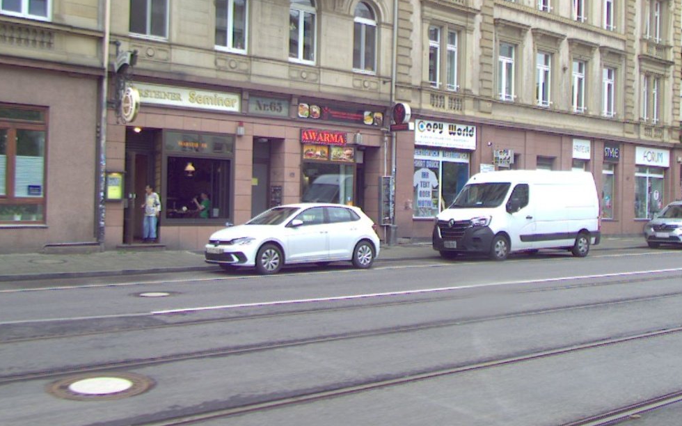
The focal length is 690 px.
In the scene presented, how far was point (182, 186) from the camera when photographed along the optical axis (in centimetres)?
2175

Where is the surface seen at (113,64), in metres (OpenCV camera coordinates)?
(-5.45, -3.40, 16.03)

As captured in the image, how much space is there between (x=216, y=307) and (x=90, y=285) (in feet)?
11.0

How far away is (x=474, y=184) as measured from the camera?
20.5m

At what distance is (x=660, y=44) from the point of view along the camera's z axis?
107 ft

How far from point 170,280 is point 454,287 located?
4763mm

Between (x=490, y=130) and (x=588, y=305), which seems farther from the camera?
(x=490, y=130)

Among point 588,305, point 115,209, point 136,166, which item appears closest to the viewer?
point 588,305

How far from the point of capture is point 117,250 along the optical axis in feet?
52.9

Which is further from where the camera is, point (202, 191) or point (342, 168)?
point (342, 168)

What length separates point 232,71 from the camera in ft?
61.2

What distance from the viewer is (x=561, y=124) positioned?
27.7 meters

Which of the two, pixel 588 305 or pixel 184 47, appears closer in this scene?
pixel 588 305

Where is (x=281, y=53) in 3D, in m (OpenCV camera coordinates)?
(-1.74, -4.42, 19.65)

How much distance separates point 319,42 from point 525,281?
11.1 metres

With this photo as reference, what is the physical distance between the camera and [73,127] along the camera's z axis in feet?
52.5

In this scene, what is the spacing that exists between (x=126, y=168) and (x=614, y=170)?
2151cm

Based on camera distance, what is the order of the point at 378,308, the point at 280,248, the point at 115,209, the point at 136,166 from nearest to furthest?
1. the point at 378,308
2. the point at 280,248
3. the point at 115,209
4. the point at 136,166

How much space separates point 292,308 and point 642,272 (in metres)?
8.48

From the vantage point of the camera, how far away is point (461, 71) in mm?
24288

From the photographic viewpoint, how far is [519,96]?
87.1 feet

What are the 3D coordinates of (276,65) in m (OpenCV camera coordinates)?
(-1.86, -4.09, 19.57)

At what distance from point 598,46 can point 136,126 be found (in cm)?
2066
